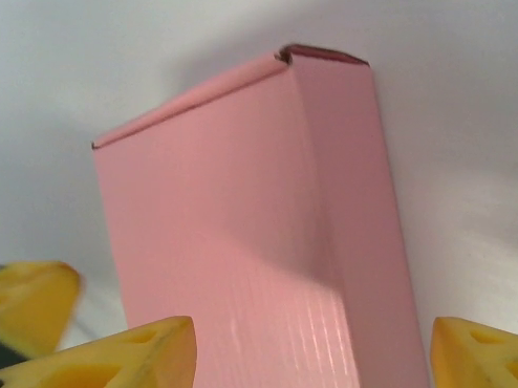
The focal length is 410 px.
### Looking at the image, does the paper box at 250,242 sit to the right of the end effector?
no

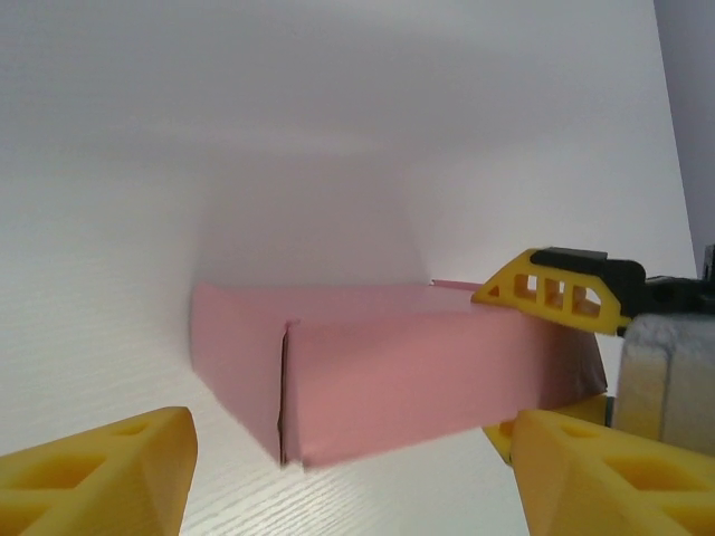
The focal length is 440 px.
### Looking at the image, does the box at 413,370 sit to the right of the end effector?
yes

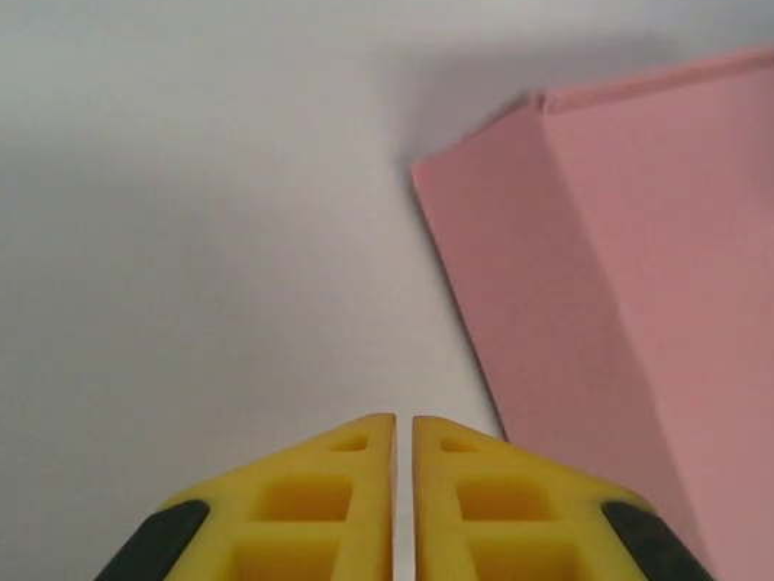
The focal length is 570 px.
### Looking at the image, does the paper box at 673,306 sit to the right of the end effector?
yes

